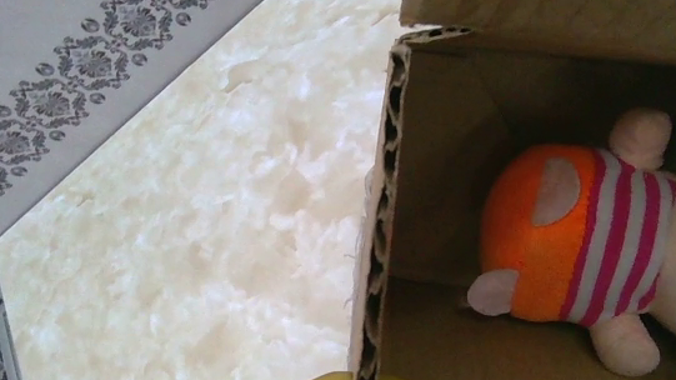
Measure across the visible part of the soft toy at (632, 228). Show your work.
Physical size ≈ 10.3 cm
Opposite edges: (612, 370), (649, 111)
Size in pixels = √((649 − 612)² + (370 − 111)²) = 262 px
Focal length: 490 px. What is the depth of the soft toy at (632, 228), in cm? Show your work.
Depth = focal length × physical size / size in pixels = 490 × 10.3 / 262 = 19.3 cm
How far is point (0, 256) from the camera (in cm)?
55.9
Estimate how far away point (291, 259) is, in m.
0.411
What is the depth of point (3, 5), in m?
0.385
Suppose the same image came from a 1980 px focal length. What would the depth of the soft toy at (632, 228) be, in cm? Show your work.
Depth = focal length × physical size / size in pixels = 1980 × 10.3 / 262 = 77.8 cm
